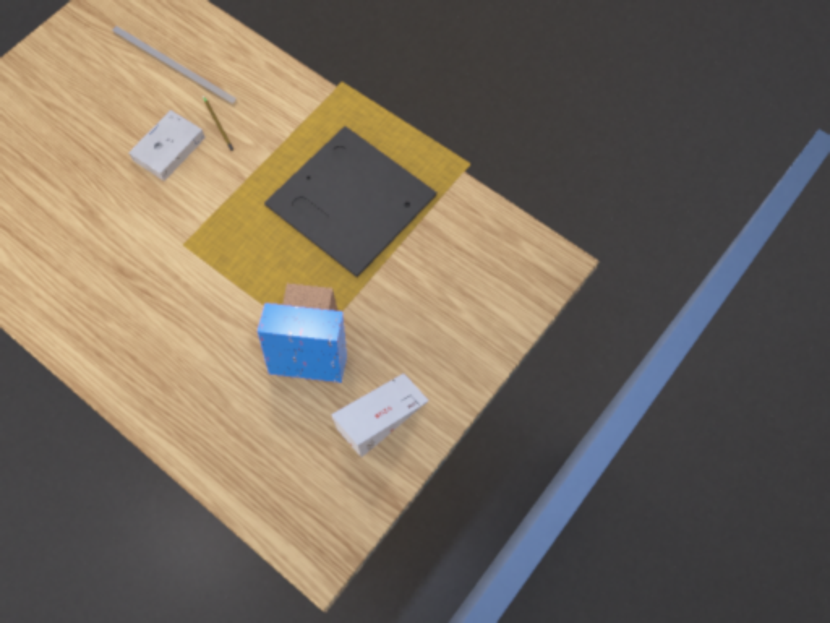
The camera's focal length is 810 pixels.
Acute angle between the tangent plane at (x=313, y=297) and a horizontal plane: 0°
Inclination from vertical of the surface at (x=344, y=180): 90°
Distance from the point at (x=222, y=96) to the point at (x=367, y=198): 31.6 cm
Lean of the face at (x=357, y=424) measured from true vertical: 59°
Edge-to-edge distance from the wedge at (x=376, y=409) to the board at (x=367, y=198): 16.9 cm
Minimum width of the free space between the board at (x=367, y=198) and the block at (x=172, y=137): 16.1 cm
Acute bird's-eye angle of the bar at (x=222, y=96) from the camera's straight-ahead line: 54°
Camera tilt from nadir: 23°
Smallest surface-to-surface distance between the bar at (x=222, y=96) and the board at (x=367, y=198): 17.3 cm
